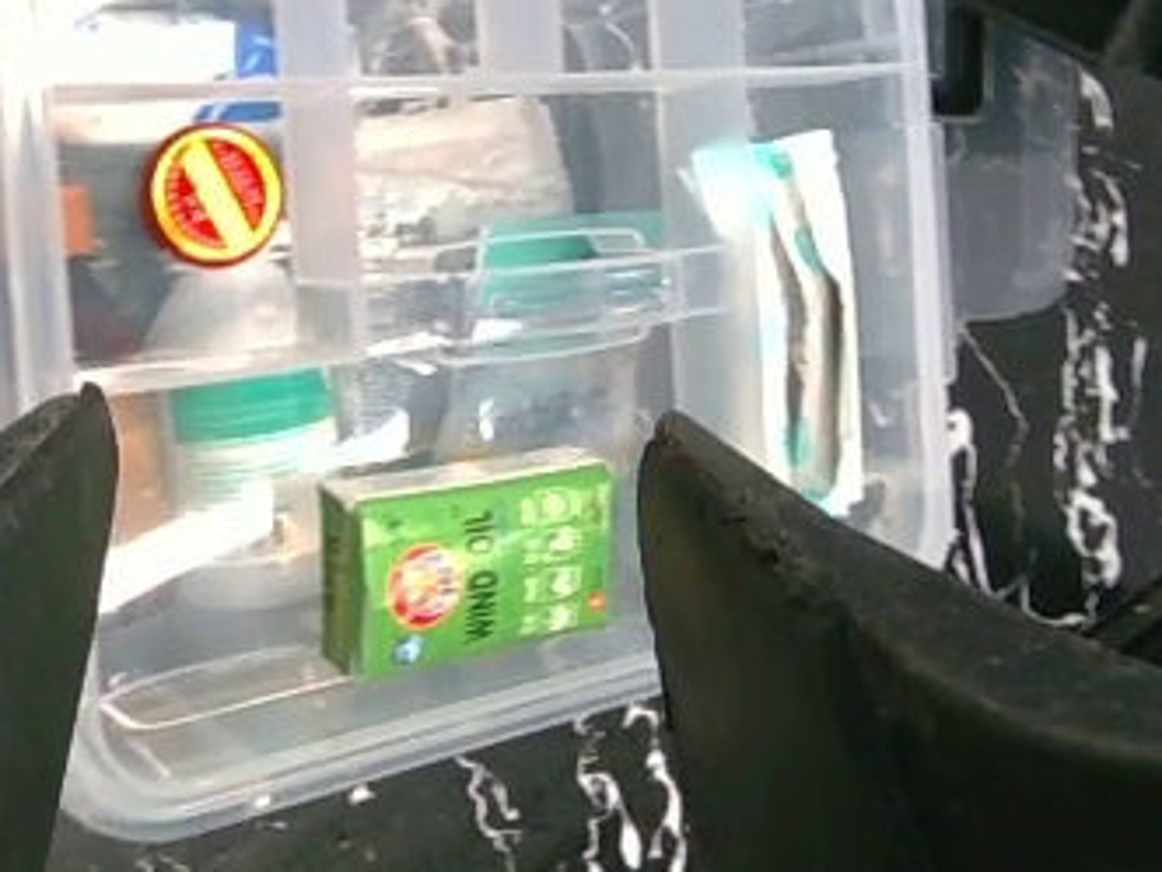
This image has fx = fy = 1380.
Give me the width of the green box at (484, 555), please.
=> About 35 mm
Compute the real length of the green box at (484, 555).
=> About 57 mm
What is the depth value of the green box at (484, 555)?
=> About 253 mm
